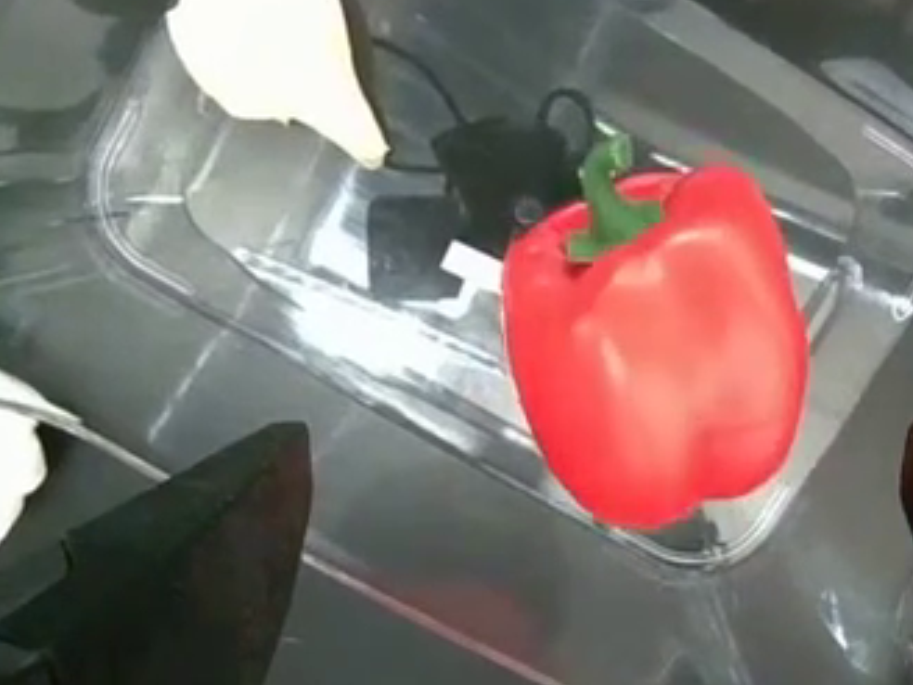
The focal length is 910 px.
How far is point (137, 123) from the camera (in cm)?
25.8
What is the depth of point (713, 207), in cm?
20.2
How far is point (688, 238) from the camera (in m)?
0.198
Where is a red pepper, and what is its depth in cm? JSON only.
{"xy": [652, 352], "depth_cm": 19.9}
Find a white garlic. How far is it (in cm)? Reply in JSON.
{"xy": [276, 48], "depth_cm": 22.8}
